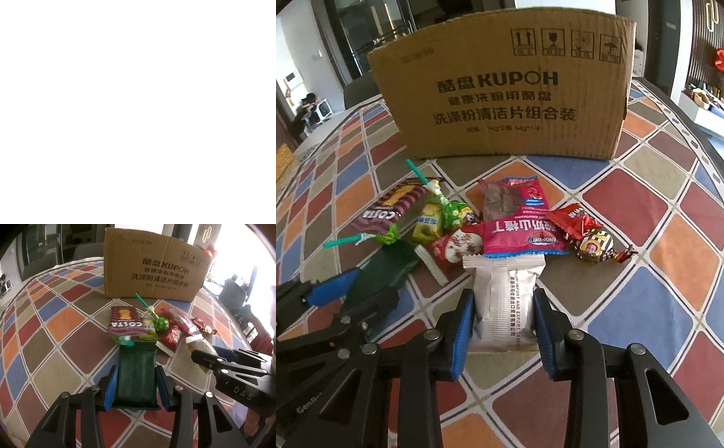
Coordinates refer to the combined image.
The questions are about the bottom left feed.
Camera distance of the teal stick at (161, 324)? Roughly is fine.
158 millimeters.
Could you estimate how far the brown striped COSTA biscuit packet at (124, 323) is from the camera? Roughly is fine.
128 millimeters.
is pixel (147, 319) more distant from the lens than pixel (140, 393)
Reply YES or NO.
YES.
